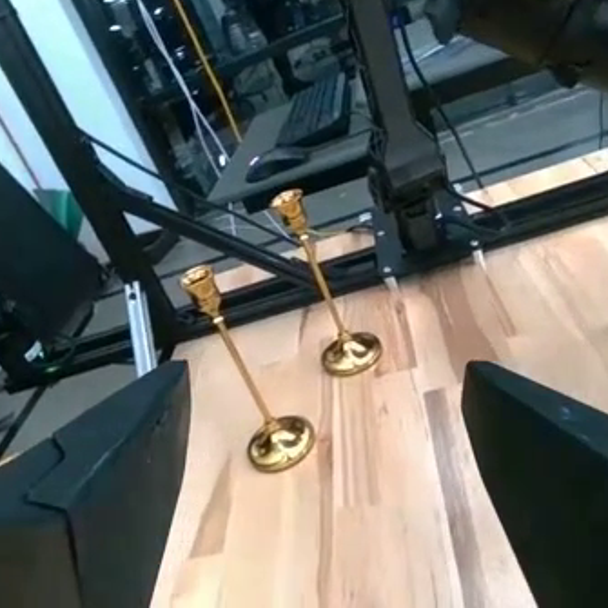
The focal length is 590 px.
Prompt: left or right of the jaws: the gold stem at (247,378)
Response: The answer is left.

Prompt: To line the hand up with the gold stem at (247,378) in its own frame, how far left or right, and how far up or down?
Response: Go 4.2 cm left and 20.8 cm down.

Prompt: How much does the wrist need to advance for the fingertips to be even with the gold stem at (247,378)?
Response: That'd be 36.1 cm.

